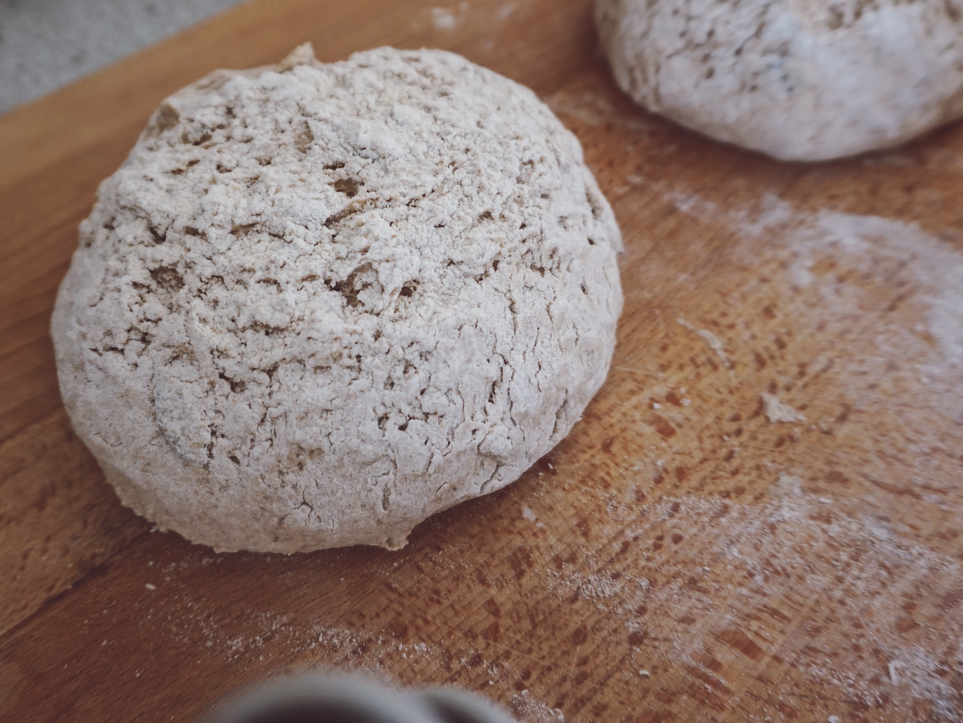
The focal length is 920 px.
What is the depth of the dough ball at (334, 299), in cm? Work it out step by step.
Edges: (54, 303), (622, 303)
True span ≈ 17.0 cm
Span in the image = 622 − 54 = 568 px
Depth = focal length × true span ÷ span in the image = 920 × 17.0 ÷ 568 = 27.5 cm
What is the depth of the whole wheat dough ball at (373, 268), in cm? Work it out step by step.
Edges: (55, 298), (623, 298)
True span ≈ 17.0 cm
Span in the image = 623 − 55 = 568 px
Depth = focal length × true span ÷ span in the image = 920 × 17.0 ÷ 568 = 27.5 cm
